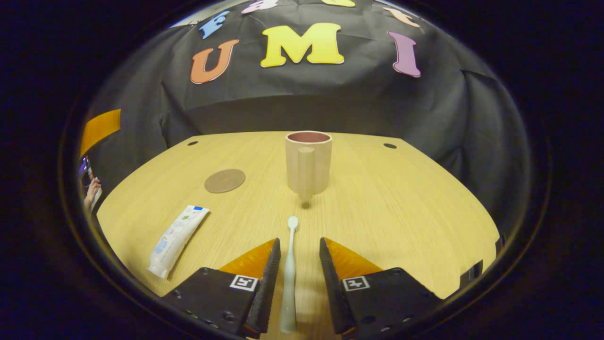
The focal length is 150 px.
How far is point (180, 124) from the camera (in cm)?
62.2
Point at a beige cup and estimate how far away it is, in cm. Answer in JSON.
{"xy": [311, 173], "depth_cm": 20.7}
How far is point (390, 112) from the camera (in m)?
0.54
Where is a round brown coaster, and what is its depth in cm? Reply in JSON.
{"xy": [227, 178], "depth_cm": 30.4}
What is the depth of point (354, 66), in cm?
44.0
